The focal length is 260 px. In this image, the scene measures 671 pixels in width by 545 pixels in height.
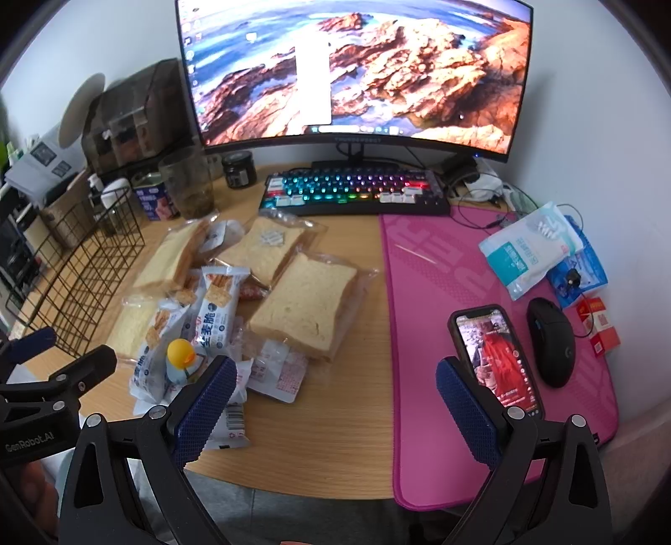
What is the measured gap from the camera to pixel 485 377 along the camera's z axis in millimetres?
209

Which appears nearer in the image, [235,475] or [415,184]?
[235,475]

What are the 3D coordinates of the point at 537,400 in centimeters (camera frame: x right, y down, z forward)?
(20.8, 12.0, 18.3)

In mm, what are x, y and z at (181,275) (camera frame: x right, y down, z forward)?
(-173, -9, 258)

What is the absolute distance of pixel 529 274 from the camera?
0.264 meters

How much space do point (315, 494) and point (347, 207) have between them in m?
0.372

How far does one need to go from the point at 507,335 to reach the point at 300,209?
0.335 m

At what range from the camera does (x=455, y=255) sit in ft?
1.088

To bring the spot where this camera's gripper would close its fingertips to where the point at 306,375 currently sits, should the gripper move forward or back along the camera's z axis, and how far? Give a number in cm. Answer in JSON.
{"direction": "forward", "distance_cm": 10.7}

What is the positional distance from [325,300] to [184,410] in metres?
0.194

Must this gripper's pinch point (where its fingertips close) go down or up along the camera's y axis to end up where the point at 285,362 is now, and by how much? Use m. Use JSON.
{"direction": "down", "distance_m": 0.039}

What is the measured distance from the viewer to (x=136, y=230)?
40.8cm

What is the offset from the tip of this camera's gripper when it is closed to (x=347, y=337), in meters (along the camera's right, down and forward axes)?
(0.012, 0.020, 0.132)

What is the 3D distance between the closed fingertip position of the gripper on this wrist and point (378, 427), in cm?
12.2

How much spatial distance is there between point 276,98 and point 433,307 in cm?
37.0

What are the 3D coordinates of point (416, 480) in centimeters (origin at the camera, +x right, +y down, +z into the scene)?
(7.0, 16.7, 16.4)

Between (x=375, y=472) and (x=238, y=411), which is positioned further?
(x=238, y=411)

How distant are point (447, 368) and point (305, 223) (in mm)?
306

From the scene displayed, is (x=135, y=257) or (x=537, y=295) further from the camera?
(x=135, y=257)

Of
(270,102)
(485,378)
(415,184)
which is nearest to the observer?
(485,378)

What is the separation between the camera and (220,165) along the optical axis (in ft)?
1.669

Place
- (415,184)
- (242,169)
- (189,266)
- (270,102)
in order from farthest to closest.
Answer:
(242,169)
(415,184)
(270,102)
(189,266)

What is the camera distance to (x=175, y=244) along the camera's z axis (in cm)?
29.3

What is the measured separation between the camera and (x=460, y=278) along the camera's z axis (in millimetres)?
304

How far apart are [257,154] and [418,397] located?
1.906 feet

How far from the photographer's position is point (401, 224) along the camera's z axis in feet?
1.234

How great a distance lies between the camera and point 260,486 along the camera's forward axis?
165 mm
